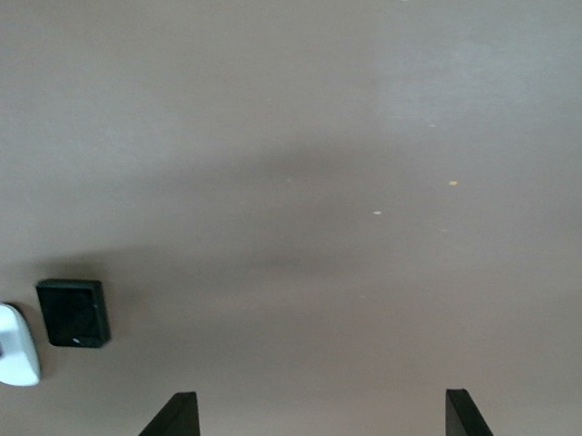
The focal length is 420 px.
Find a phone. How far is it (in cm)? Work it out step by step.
Pixel: (74, 312)
Edges: (42, 313), (106, 313)
Span in pixels = 106 - 42 = 64 px
Actual span ≈ 7.6 cm
Depth = focal length * actual span / span in pixels = 420 * 7.6 / 64 = 49.9 cm
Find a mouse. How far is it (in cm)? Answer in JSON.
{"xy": [16, 347], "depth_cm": 51.8}
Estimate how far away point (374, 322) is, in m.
0.479
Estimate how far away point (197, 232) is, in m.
0.465
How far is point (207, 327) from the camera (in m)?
0.498
